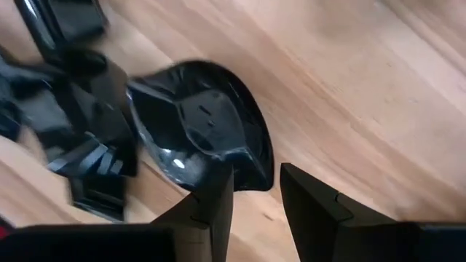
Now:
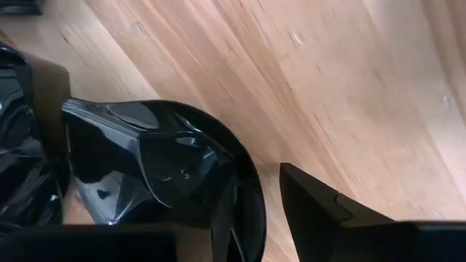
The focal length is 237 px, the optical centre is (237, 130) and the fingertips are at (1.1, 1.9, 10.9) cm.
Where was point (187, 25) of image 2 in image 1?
[188, 14]
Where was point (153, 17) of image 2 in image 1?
[166, 15]
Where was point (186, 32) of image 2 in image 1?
[189, 18]
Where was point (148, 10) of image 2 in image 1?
[162, 12]
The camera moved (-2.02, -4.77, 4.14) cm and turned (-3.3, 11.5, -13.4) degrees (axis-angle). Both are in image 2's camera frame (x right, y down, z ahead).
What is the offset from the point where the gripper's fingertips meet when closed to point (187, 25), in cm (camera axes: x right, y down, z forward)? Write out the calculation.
Match in image 1: (188, 14)
Lens distortion: small
Without the rotation = (188, 14) rotated by (3.3, -11.5, 13.4) degrees = (167, -25)
Disparity in y = -25 - 25 = -50 px
Pixels from centre = -25 - 130 = -155 px
Depth = (focal length * move down - pixels from centre * move ahead) / disparity = (237 * (-4.77) - (-155) * 4.14) / (-50) = (-1130.49 - (-641.7)) / (-50) = -488.79 / (-50) = 9.8 cm
Right of the camera = (x - centre x) * depth / focal length = (187 - 237) * 9.8 / 237 = -2.1 cm
Down from the camera = (y - centre y) * depth / focal length = (25 - 130) * 9.8 / 237 = -4.3 cm
Offset = (right, down, depth) - fingertips = (-2.1, -4.3, 9.8) - (1.1, 1.9, 10.9) = (-3.2, -6.2, -1.1) cm
Would the fingertips close on that exact spot? no
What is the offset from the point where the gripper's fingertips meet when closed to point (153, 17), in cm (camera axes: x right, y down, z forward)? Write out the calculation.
Match in image 1: (166, 15)
Lens distortion: small
Without the rotation = (166, 15) rotated by (3.3, -11.5, 13.4) degrees = (142, -33)
Disparity in y = -33 - 17 = -50 px
Pixels from centre = -33 - 130 = -163 px
Depth = (focal length * move down - pixels from centre * move ahead) / disparity = (237 * (-4.77) - (-163) * 4.14) / (-50) = (-1130.49 - (-674.82)) / (-50) = -455.67 / (-50) = 9.1 cm
Right of the camera = (x - centre x) * depth / focal length = (153 - 237) * 9.1 / 237 = -3.2 cm
Down from the camera = (y - centre y) * depth / focal length = (17 - 130) * 9.1 / 237 = -4.3 cm
Offset = (right, down, depth) - fingertips = (-3.2, -4.3, 9.1) - (1.1, 1.9, 10.9) = (-4.3, -6.2, -1.8) cm
Would the fingertips close on that exact spot? no
